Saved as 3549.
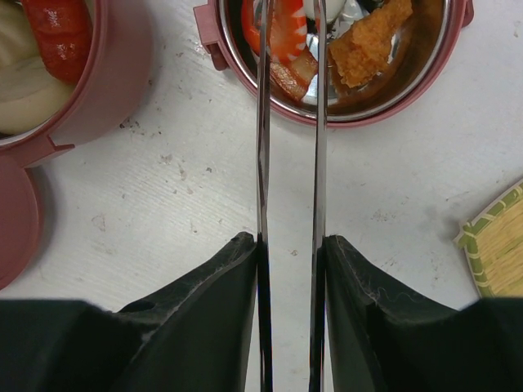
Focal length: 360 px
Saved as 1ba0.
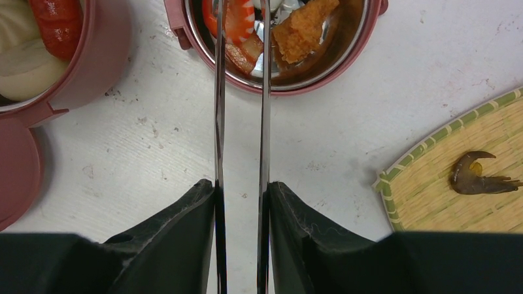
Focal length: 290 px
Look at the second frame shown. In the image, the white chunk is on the left.
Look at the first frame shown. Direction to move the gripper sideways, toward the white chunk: left.
